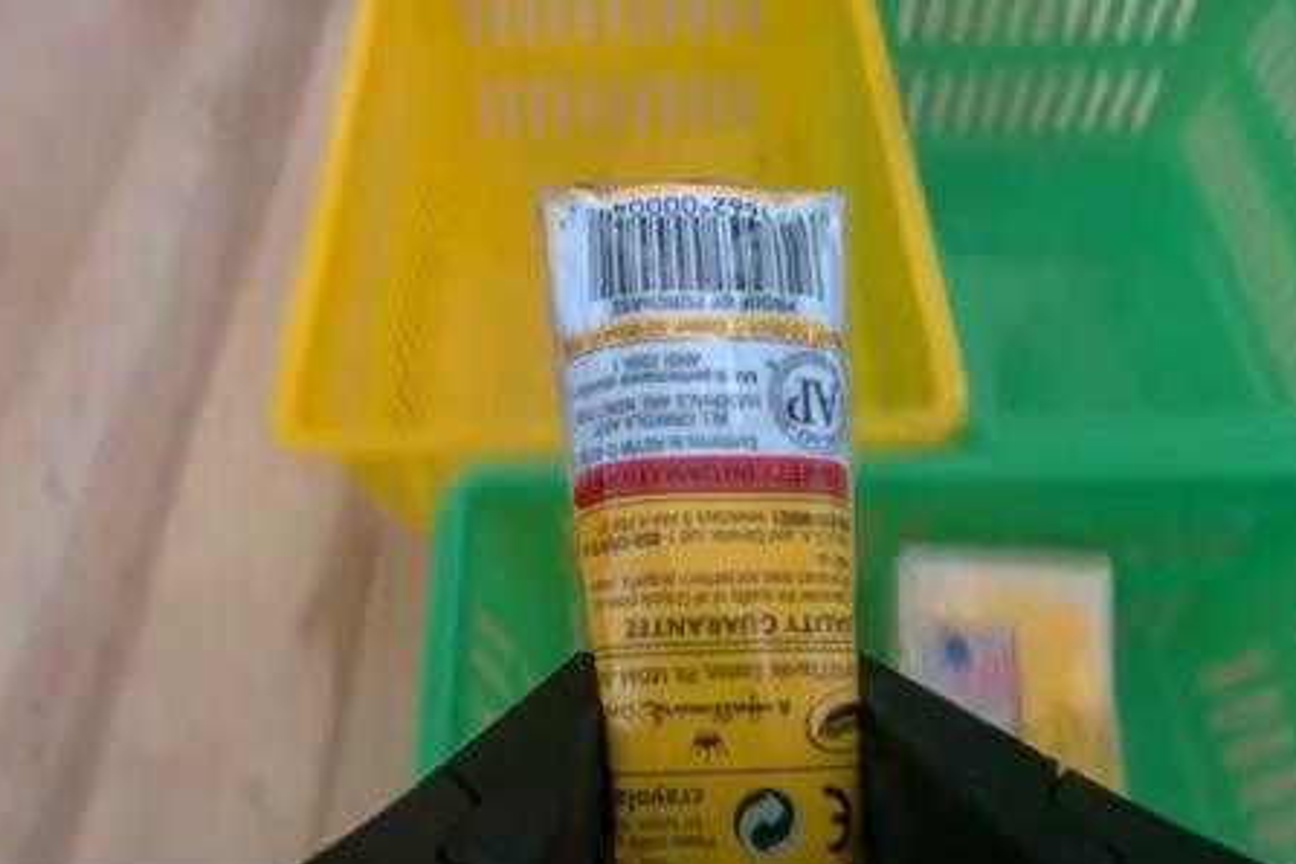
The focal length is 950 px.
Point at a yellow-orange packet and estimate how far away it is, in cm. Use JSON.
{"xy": [711, 607], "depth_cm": 8.6}
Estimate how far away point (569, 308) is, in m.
0.09
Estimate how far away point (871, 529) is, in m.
0.15
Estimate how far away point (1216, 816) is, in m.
0.17
